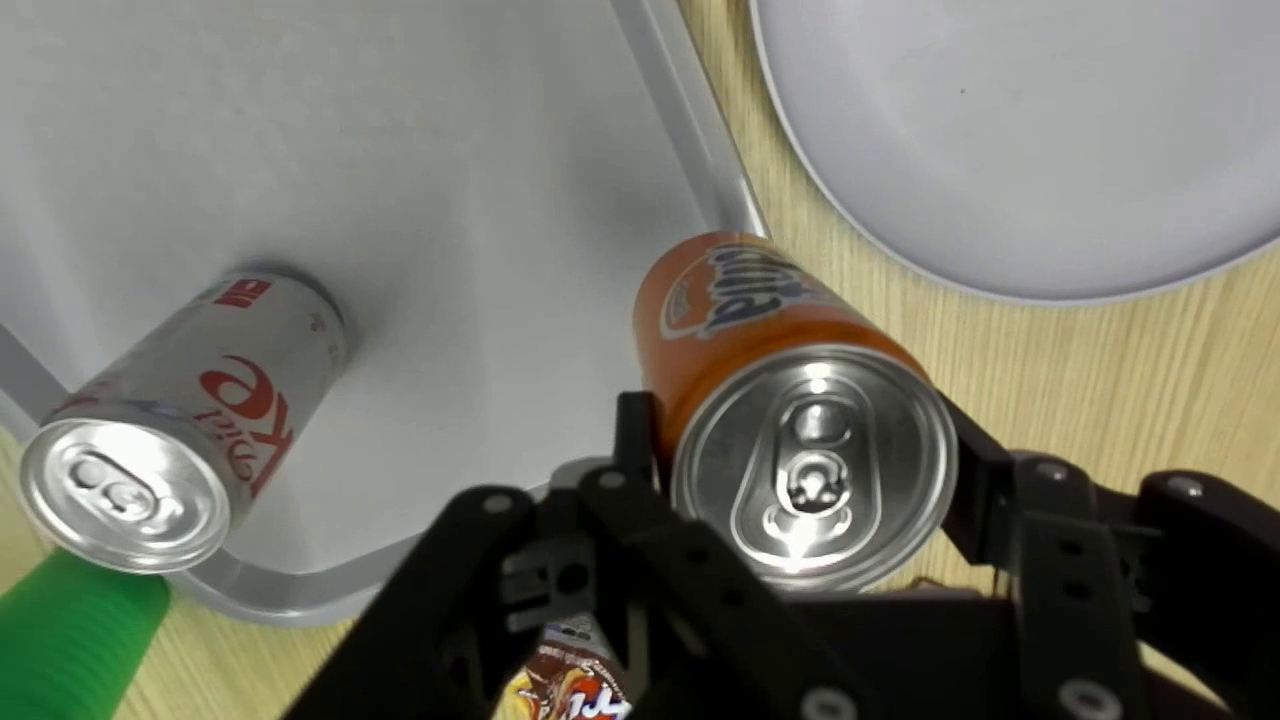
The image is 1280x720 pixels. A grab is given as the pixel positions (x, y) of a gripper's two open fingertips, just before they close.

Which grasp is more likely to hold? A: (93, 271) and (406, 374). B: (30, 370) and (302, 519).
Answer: B

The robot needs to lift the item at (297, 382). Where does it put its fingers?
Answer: [[60, 354], [296, 503]]

